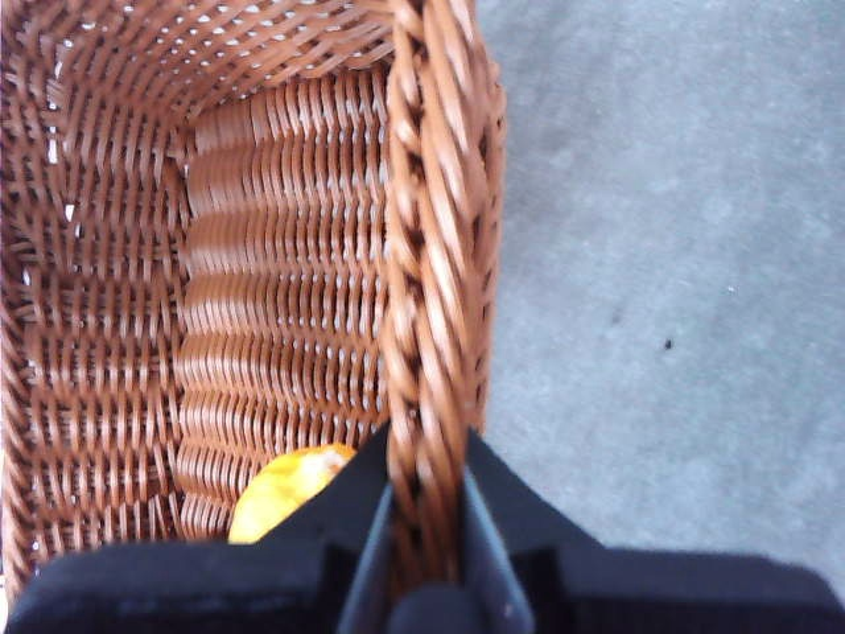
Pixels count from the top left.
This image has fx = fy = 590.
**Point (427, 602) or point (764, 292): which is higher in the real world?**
Point (427, 602) is higher.

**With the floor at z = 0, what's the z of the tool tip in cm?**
I'd estimate 14.9 centimetres.

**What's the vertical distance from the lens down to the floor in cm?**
It's 26.5 centimetres up.

